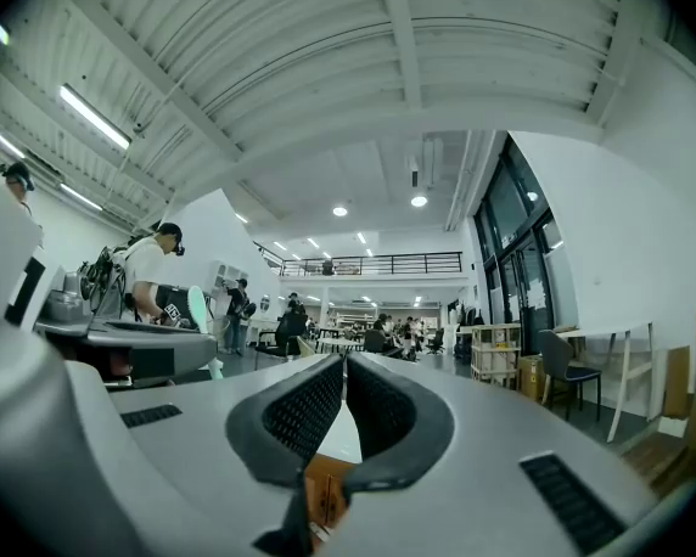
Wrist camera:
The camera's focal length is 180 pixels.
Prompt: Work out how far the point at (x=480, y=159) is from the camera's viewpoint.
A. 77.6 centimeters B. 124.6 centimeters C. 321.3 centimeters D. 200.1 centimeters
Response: C.

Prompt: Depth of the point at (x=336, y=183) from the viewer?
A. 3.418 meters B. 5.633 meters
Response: B.

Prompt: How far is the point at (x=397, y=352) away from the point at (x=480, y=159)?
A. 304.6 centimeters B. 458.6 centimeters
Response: B.

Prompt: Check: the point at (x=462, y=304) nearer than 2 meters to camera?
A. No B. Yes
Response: A.

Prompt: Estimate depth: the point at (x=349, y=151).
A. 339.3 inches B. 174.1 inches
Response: B.

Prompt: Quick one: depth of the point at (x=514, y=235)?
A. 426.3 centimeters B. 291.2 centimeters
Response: B.

